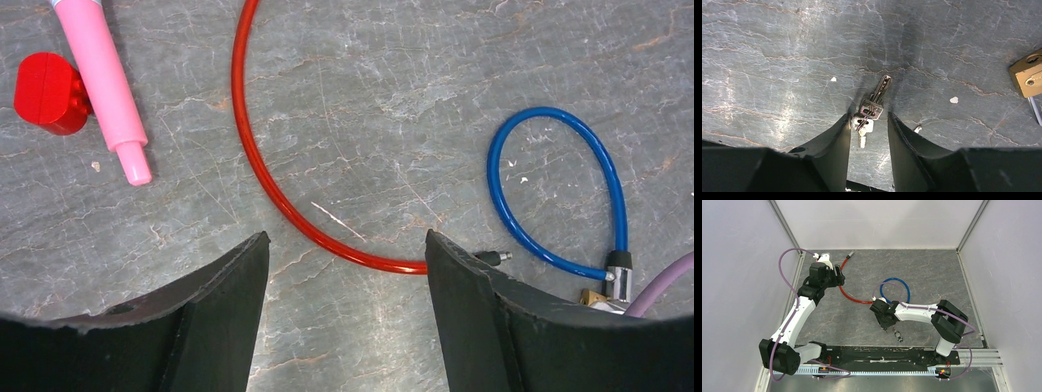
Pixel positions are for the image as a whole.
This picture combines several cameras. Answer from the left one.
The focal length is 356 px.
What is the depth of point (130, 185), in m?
0.325
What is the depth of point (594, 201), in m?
0.441
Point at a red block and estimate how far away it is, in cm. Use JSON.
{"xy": [47, 92], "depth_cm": 29.1}
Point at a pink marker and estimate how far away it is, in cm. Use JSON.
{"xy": [105, 77], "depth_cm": 30.4}
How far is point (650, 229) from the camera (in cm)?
45.5
